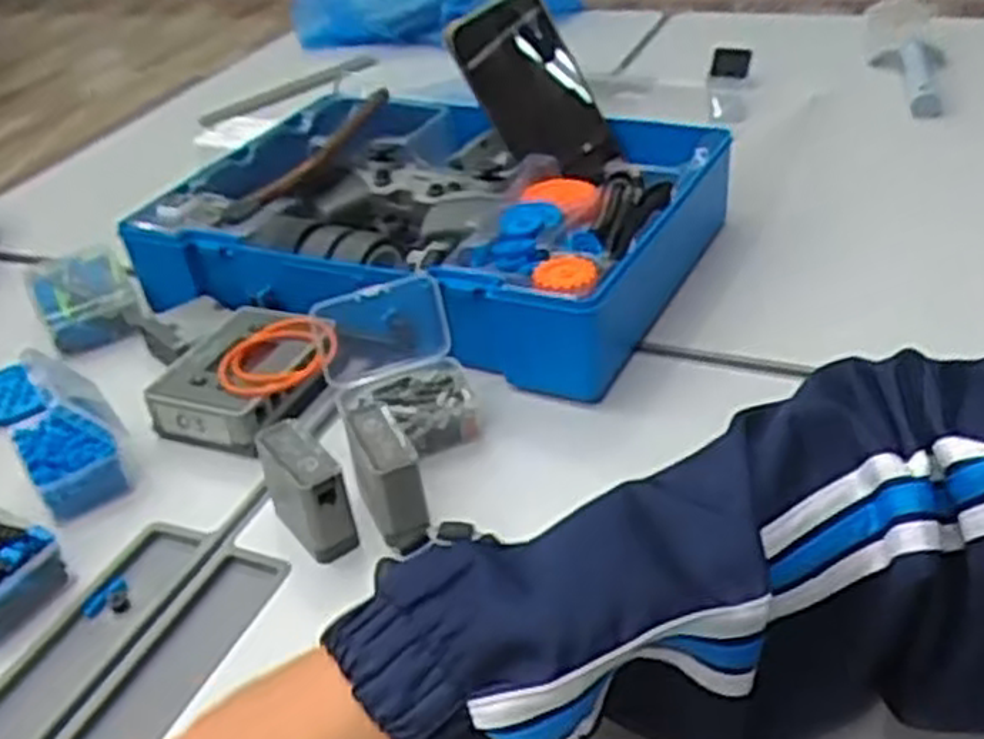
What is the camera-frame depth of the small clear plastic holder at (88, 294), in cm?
71.3
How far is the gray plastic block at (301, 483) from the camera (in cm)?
50.5
